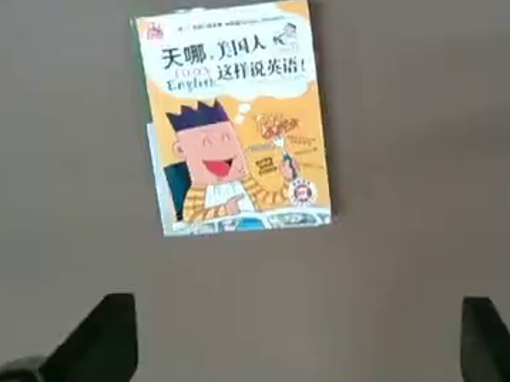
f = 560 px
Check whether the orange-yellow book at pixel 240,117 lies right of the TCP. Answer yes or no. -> No.
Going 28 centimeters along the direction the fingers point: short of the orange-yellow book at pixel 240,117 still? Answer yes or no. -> Yes.
